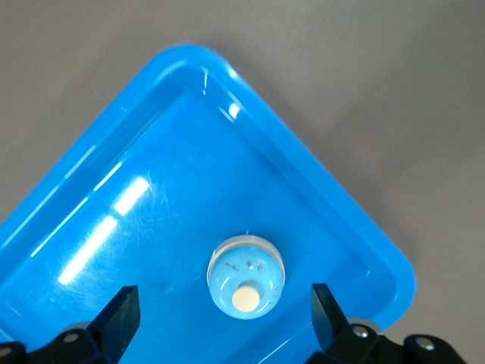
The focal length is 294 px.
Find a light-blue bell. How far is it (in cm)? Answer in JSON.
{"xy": [246, 277], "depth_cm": 21.5}
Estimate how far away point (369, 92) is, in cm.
22.6
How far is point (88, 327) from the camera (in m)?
0.12
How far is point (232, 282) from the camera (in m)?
0.21
